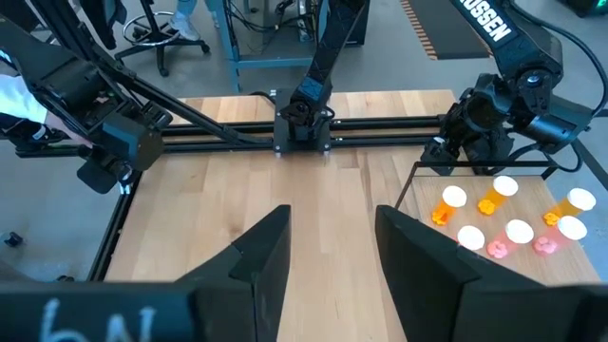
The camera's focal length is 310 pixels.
**Question:** Report the depth value at the spot at (199, 169). I need it in millimetres.
**Answer:** 678 mm

**Question:** Of the two, the spot at (522, 73) and the spot at (223, 34), which is closest to the camera?
**Answer:** the spot at (522, 73)

**Question:** Compute the depth of the spot at (360, 192) in camera coordinates. I need it in millimetres.
**Answer:** 628 mm

**Question:** Which has the larger distance to the camera, the spot at (54, 20) or the spot at (75, 212)?
**Answer:** the spot at (75, 212)

**Question:** What is the depth value of the spot at (584, 72) (millimetres)?
**Answer:** 2240 mm

**Question:** Could you work out the distance between the spot at (199, 169) and the spot at (522, 73) (millimetres)?
**Answer:** 600 mm

**Question:** Straight-line distance, the spot at (360, 192) to the spot at (75, 212) (millimetres)?
**Answer:** 1553 mm

**Question:** How far off is the spot at (223, 34) from the spot at (584, 72) (millimetres)?
**Answer:** 2591 mm

